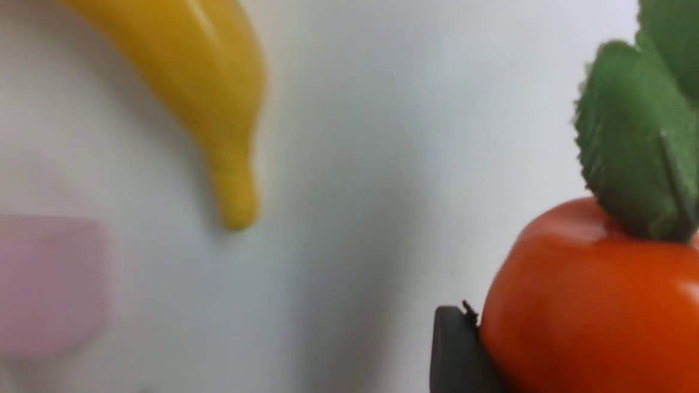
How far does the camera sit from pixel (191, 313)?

17.5 centimeters.

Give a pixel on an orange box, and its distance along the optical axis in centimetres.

This image doesn't seem to have an orange box in it.

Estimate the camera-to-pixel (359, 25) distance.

15.4 centimeters.

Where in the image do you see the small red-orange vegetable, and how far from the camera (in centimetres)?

(600, 322), 7.5 centimeters

